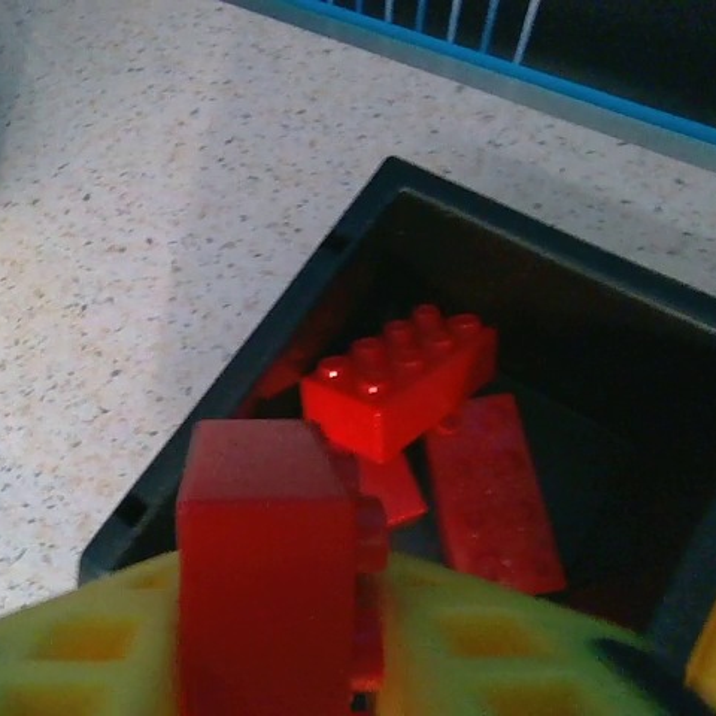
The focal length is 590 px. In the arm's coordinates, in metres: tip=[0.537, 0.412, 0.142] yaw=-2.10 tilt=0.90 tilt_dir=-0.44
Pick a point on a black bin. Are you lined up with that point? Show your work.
Black bin: at (254, 366)
Where the gripper would land if it went straight down: (283, 580)
Error right in the image ≈ -0.012 m
Error up in the image ≈ 0.057 m
Image right, in the arm's axes = (cos(yaw), sin(yaw)) = (cos(-2.10), sin(-2.10)) = (-0.505, -0.863)
Image up, in the arm's axes = (-sin(yaw), cos(yaw)) = (0.863, -0.505)
Move = error right × image right + error up × image up = -0.012 × (-0.505, -0.863) + 0.057 × (0.863, -0.505) = (0.055, -0.018) m
New position = tip + move = (0.537, 0.412) + (0.055, -0.018) = (0.592, 0.394) m
Distance to move = √(0.055² + (-0.018)²) = 0.058 m
Lined up (within 0.02 m)? 0.058 ≥ 0.02, so no
